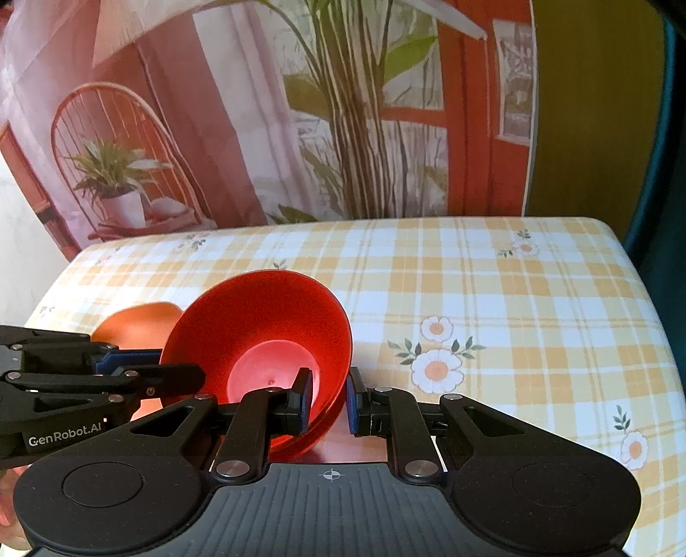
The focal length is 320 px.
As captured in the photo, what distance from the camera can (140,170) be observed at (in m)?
0.484

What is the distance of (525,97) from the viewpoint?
0.845 feet

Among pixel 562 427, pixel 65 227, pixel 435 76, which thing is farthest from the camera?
pixel 65 227

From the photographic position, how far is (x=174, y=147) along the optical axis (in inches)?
17.13

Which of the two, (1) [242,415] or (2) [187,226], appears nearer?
(1) [242,415]

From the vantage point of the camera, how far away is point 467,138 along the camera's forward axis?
32.2cm

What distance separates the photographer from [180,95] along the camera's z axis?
35.9 centimetres

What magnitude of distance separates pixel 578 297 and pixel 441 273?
0.143 m

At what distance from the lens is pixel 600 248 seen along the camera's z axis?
269 mm

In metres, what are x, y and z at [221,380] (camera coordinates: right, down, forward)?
(-0.069, 0.050, 0.189)

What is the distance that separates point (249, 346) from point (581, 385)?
0.822 ft

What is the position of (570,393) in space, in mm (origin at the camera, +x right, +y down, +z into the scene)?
(182, 71, 184)

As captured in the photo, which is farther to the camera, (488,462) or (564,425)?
(564,425)

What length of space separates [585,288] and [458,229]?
16.1 centimetres

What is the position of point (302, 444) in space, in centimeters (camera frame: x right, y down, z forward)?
(-1.3, 6.4, 13.2)

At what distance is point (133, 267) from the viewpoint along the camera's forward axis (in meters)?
0.435

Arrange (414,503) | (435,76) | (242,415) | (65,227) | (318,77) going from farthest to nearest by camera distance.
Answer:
(65,227)
(318,77)
(435,76)
(242,415)
(414,503)

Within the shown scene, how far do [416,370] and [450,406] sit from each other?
157 mm

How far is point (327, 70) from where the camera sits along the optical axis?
0.998 feet

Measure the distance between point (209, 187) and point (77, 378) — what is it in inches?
18.11

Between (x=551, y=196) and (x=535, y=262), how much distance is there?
0.145 metres

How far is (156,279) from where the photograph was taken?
395 mm
